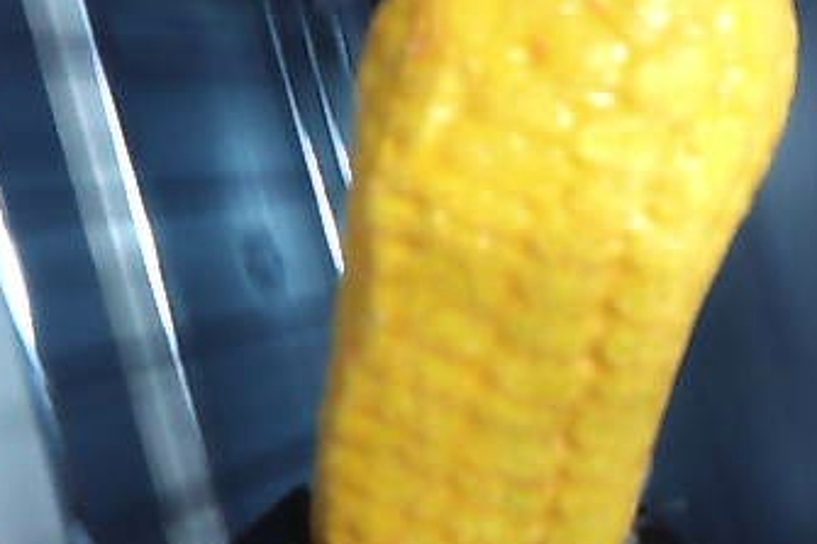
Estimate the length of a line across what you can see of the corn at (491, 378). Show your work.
Actual span ≈ 3.1 cm
Endpoints: (335, 329), (655, 431)
Span in pixels = √((655 − 335)² + (431 − 329)²) = 336 px
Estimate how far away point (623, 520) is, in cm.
10.5
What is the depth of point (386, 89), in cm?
9.3
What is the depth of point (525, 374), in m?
0.09
